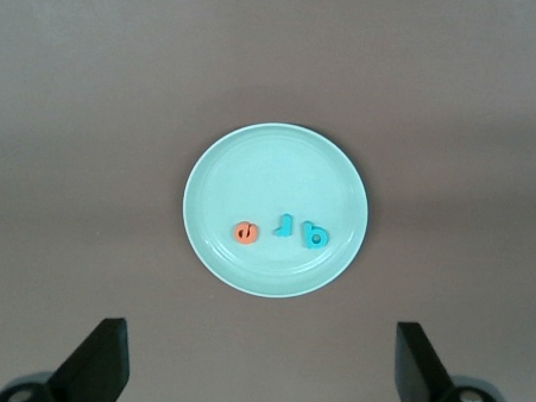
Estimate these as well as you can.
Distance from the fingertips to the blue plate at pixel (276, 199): 35.0 cm.
